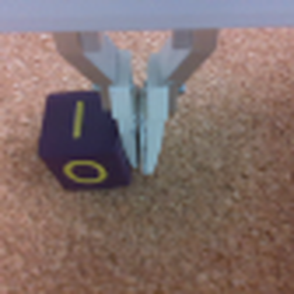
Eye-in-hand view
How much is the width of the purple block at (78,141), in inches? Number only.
1.3
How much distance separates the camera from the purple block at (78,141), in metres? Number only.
0.154
